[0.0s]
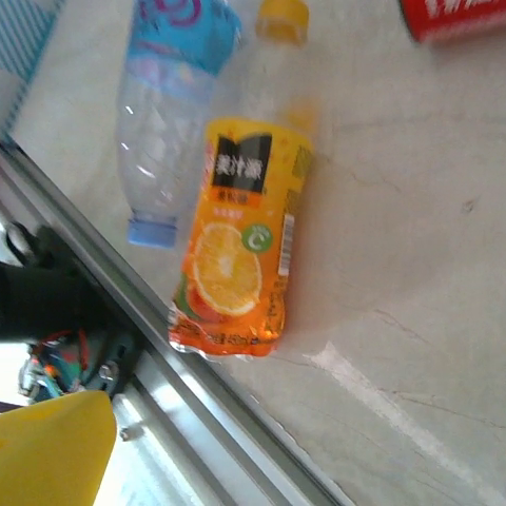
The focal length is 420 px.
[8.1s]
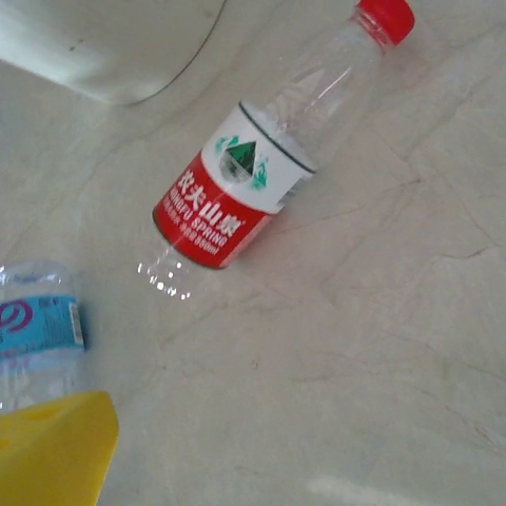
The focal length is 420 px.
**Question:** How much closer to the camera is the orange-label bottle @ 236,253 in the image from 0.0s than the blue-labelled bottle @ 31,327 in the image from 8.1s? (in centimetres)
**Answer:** 11.8 cm

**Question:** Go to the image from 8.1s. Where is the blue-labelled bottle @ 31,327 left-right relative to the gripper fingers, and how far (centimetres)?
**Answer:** 22.6 cm left

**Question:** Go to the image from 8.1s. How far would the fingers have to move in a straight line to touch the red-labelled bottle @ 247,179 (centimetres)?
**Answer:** 16.8 cm

